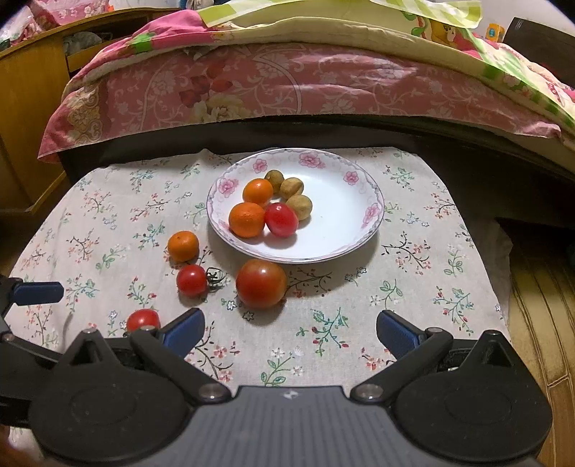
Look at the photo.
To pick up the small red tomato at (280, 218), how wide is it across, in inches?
1.1 in, roughly.

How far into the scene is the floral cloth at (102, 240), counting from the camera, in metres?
That's 0.266 m.

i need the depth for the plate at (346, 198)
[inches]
Somewhere near 11.8 in.

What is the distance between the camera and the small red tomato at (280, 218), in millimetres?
246 mm, roughly.

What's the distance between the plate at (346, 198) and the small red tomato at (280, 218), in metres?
My estimate is 0.094 m.

